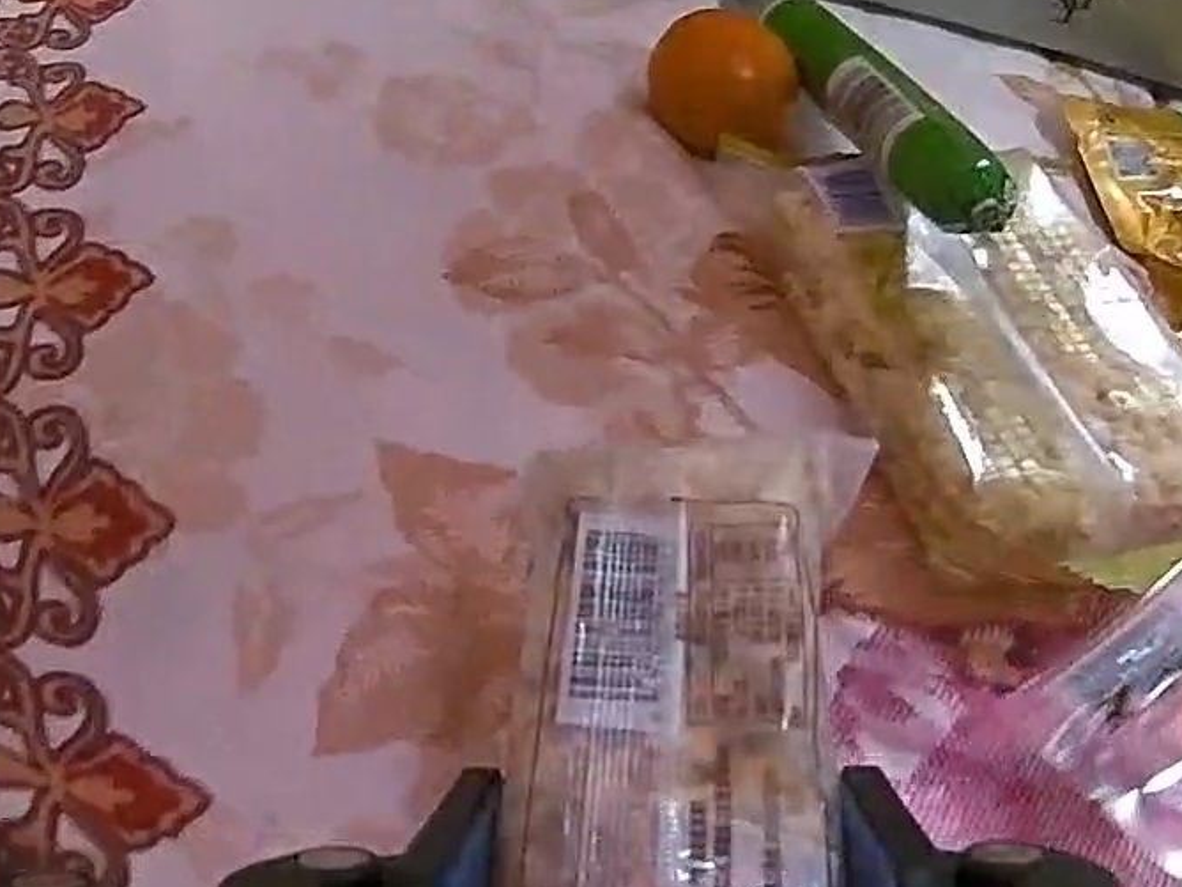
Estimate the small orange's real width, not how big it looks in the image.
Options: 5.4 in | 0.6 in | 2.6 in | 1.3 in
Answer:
1.3 in
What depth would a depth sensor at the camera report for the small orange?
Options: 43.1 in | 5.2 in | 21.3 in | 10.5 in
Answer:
10.5 in
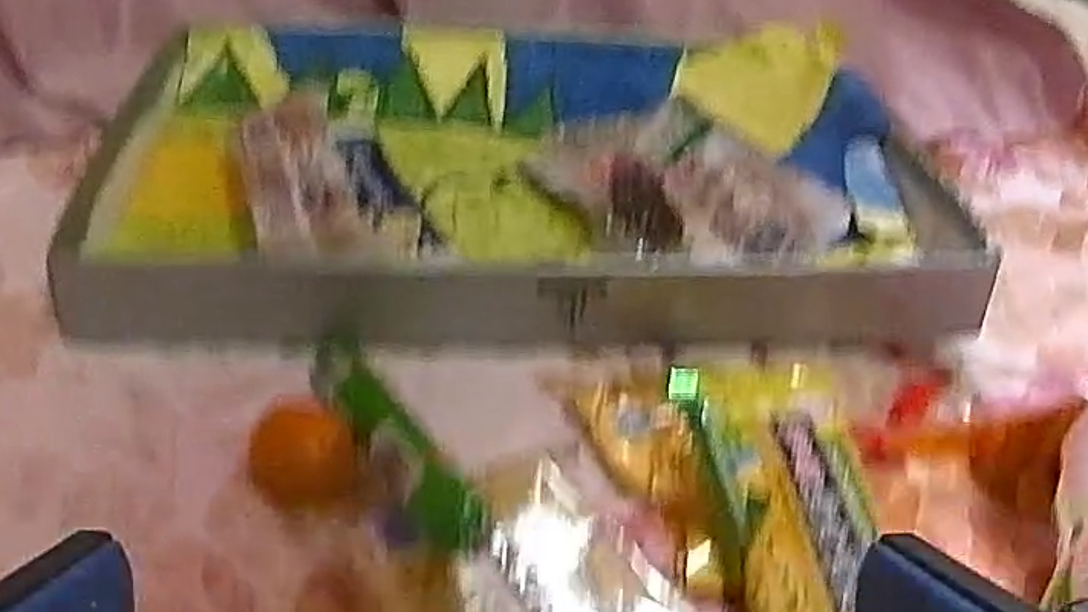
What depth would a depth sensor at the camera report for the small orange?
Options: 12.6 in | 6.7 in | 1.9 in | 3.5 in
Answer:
12.6 in
